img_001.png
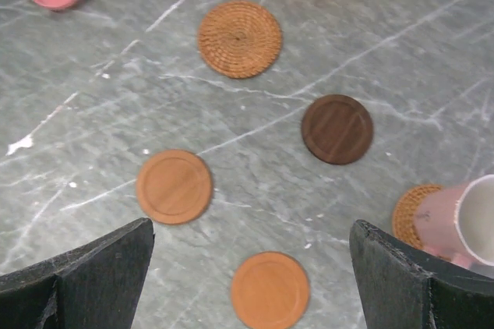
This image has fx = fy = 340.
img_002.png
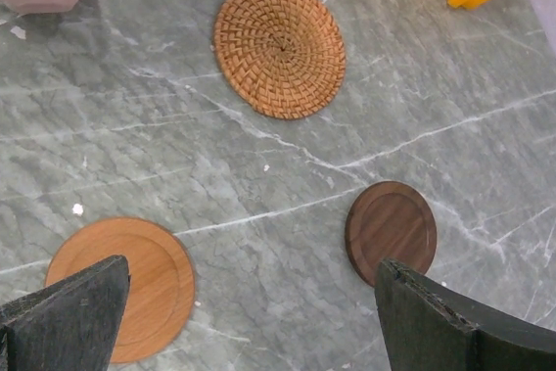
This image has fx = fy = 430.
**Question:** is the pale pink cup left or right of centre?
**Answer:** left

